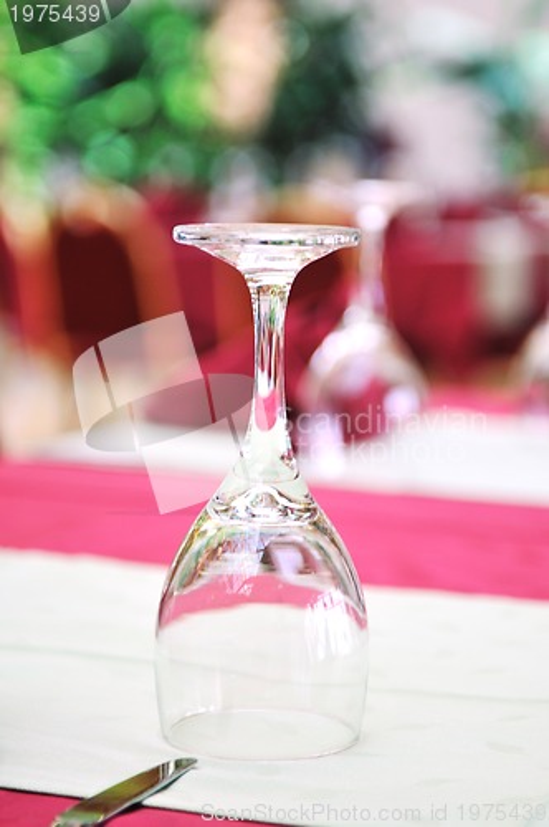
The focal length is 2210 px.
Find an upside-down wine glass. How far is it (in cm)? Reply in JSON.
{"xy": [262, 561], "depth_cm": 72.6}
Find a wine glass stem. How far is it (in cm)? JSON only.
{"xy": [268, 384], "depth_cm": 71.0}
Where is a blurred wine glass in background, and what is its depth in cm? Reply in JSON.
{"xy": [362, 341], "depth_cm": 131.5}
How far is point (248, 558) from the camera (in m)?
0.727
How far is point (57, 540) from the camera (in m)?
1.058
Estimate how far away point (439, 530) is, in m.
1.100
